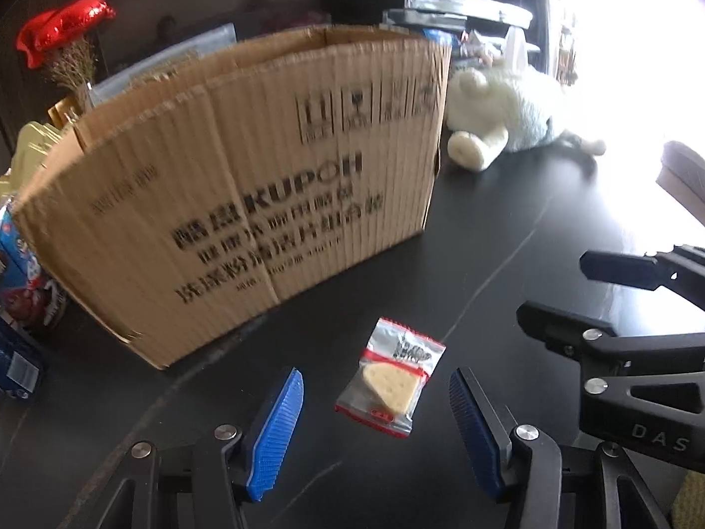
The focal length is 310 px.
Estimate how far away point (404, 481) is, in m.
0.140
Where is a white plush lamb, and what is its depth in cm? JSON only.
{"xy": [511, 107], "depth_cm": 28.8}
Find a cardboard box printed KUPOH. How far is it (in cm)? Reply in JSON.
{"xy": [228, 184], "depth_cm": 11.7}
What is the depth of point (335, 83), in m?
0.109
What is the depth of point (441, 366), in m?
0.179
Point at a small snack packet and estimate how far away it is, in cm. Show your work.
Position in the image: (400, 357)
Edge pixels: (359, 363), (420, 391)
Apparent size = √((420 − 359)² + (391 − 363)²) = 67 px
Real size ≈ 3.8 cm
Distance from the camera = focal length × real size ÷ apparent size = 310 × 3.8 ÷ 67 = 17.6 cm
